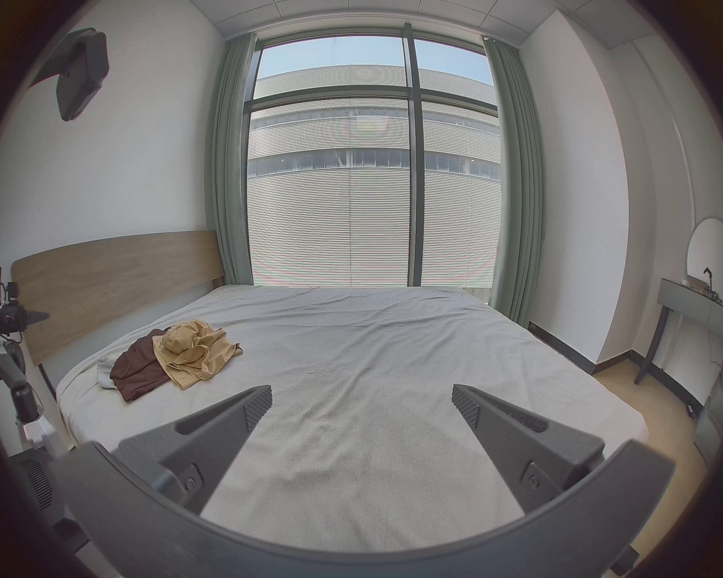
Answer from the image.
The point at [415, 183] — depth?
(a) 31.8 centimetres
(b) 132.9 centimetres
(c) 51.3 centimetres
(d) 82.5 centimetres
b
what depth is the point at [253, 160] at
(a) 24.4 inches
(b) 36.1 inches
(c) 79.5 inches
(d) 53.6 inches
d
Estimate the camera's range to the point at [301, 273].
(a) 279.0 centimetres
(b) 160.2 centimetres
b
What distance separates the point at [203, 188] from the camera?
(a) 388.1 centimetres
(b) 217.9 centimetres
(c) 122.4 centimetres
c
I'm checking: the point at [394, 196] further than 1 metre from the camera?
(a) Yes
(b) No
a
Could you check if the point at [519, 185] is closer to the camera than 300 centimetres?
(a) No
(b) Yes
b
